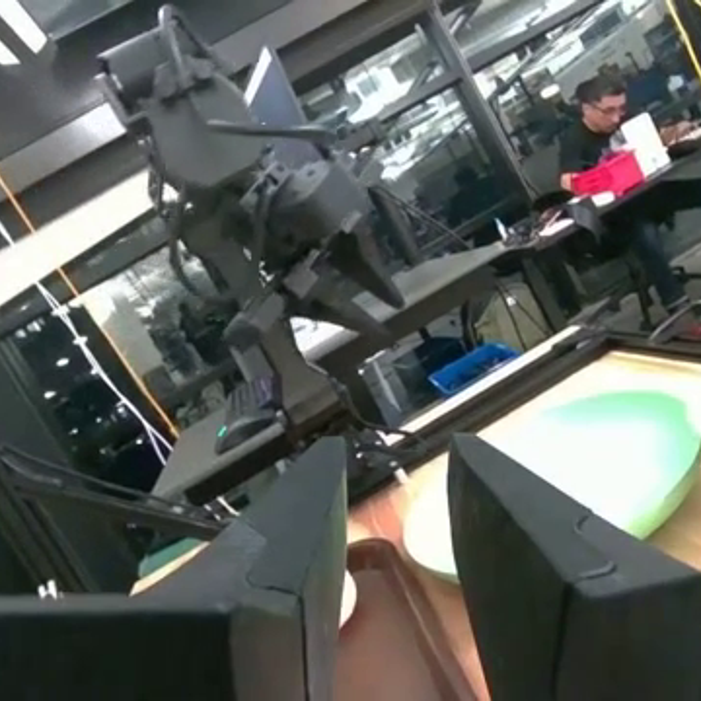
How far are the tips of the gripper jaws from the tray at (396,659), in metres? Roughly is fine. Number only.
0.41
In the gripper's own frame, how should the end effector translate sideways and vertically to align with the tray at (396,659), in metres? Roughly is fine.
right 0.03, then down 0.32
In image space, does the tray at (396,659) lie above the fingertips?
no
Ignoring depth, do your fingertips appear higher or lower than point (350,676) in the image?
higher
